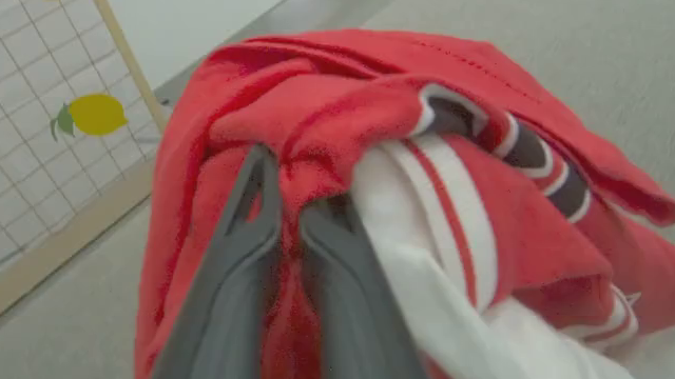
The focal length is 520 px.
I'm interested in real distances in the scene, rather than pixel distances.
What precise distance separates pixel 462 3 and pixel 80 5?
1.800 feet

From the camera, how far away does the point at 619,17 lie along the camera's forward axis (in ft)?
1.48

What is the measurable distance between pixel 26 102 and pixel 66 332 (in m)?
0.53

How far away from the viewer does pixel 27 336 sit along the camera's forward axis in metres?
0.31

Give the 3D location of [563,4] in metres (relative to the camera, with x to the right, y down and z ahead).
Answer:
(0.208, -0.172, 0.482)

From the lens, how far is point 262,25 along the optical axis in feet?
4.13

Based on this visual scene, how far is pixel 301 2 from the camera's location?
141.8 cm

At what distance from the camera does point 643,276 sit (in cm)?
17.9

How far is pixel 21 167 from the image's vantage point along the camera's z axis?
727 mm

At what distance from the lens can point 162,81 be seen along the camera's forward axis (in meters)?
1.07

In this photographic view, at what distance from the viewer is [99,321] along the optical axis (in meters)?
0.30

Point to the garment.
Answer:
(505,223)

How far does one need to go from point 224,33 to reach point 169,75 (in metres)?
0.17

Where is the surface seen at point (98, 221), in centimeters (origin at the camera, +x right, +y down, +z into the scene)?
(-41.9, 5.8, 87.2)
